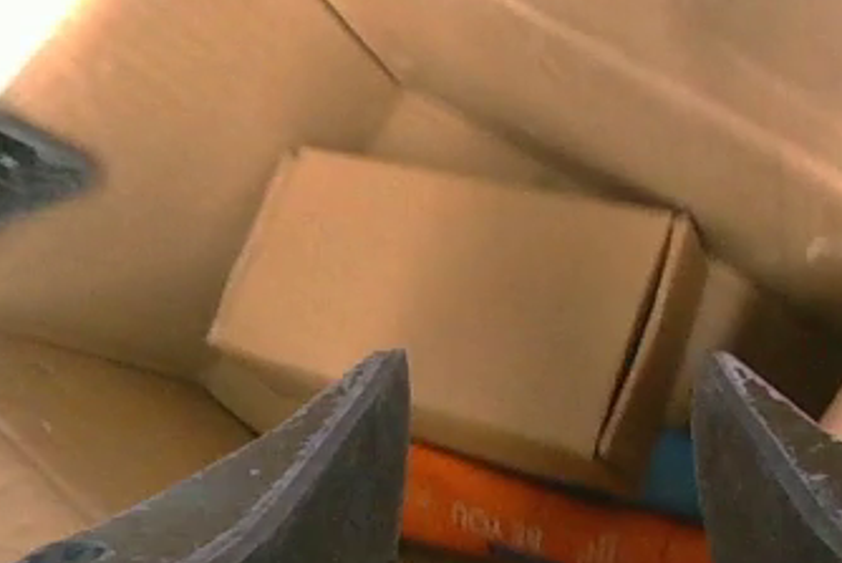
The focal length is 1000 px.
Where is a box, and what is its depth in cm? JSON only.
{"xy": [540, 306], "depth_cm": 37.2}
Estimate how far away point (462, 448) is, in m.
0.393
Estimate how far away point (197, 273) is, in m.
0.417
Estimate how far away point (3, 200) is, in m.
0.322
